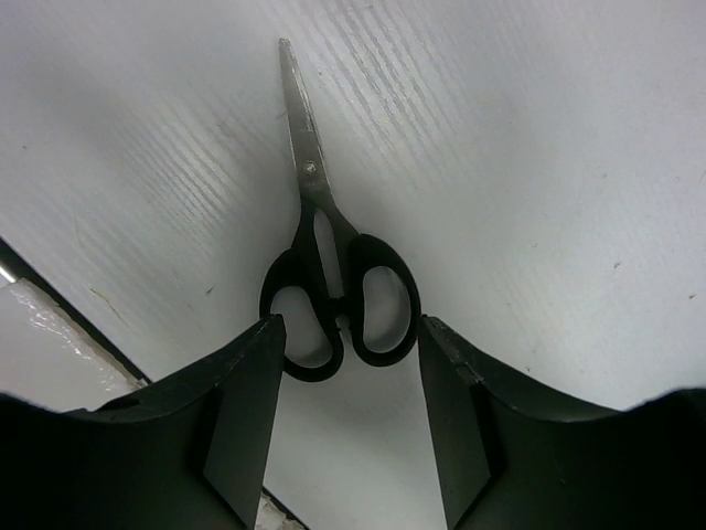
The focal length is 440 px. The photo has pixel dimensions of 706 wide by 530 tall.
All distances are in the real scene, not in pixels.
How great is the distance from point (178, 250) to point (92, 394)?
6.9 cm

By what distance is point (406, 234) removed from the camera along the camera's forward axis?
6.18 inches

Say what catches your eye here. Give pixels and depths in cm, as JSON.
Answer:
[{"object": "white table", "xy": [530, 166], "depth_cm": 15.3}]

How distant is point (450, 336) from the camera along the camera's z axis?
118 mm

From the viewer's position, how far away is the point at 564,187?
0.515 ft

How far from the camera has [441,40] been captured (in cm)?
13.7

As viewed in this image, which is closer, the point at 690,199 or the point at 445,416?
the point at 445,416

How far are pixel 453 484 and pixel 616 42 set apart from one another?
146mm

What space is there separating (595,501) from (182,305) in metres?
0.142

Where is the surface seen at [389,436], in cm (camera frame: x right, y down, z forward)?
(1.8, 7.4, 18.6)

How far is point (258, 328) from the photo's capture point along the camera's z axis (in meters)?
0.128

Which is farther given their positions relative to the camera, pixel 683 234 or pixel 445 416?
pixel 683 234

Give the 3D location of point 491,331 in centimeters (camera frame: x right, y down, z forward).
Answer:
(5.7, 2.7, 17.4)

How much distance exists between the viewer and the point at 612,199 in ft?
0.526

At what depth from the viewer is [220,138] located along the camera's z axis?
0.141 meters

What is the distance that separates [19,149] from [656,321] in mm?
245

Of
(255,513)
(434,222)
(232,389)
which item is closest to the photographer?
(232,389)

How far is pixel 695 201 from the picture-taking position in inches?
6.46
